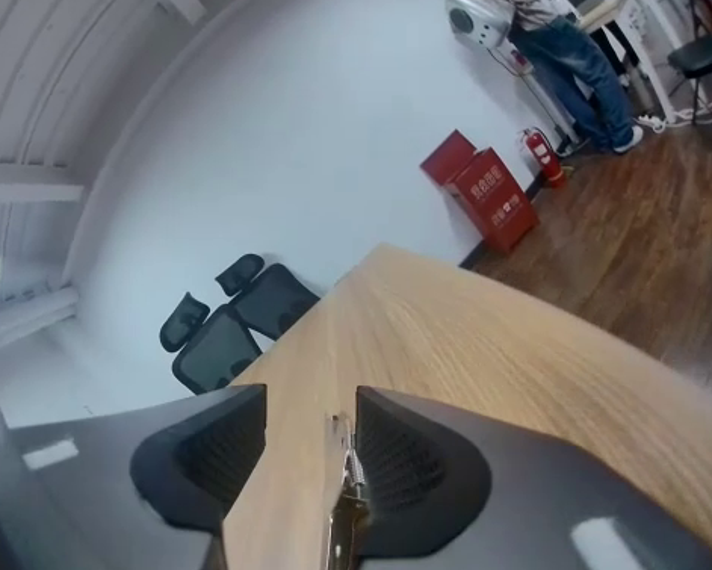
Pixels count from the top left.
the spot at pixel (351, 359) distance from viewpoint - 12 inches
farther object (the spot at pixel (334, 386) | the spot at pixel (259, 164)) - the spot at pixel (259, 164)
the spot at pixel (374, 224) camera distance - 49 inches
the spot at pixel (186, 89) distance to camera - 35 inches
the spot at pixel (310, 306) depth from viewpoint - 47 inches
